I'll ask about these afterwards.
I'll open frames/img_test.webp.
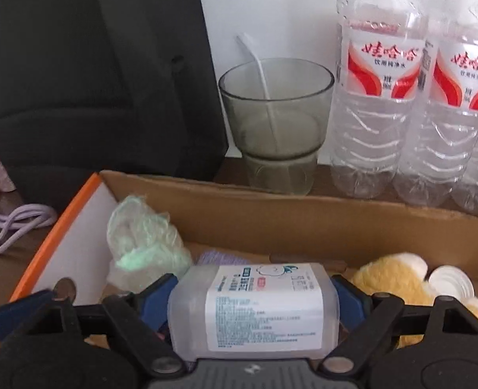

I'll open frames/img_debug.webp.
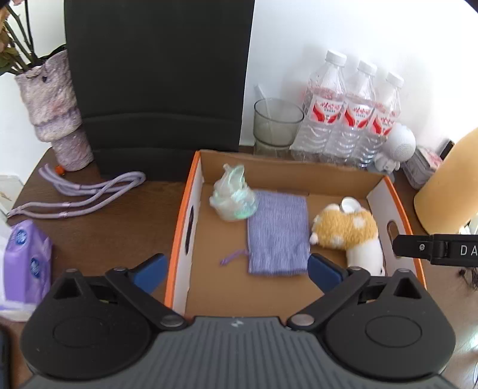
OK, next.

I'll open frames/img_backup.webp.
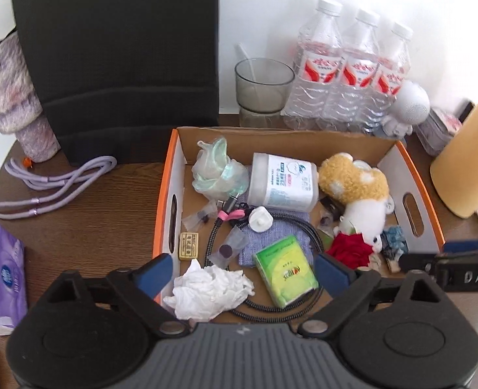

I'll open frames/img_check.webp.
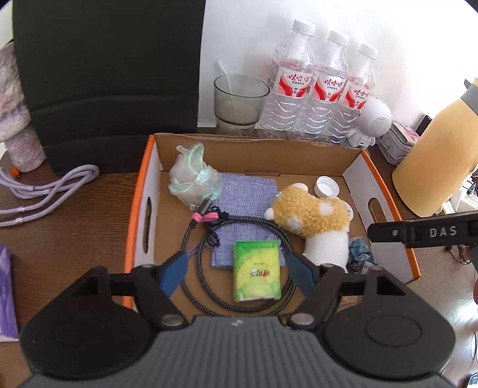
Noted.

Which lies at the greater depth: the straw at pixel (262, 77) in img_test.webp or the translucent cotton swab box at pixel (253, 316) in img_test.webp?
the straw
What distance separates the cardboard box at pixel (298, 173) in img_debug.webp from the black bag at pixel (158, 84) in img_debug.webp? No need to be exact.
24 cm
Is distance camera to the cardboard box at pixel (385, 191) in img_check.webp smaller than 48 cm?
yes
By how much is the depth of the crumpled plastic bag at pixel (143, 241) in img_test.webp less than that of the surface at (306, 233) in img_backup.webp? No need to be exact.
11 cm
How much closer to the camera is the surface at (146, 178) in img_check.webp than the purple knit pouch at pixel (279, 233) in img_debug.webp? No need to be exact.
8 cm
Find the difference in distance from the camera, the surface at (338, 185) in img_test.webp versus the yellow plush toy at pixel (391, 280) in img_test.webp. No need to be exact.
12 cm
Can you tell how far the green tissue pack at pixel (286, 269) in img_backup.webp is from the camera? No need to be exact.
24 cm
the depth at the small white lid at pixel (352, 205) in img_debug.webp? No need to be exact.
35 cm
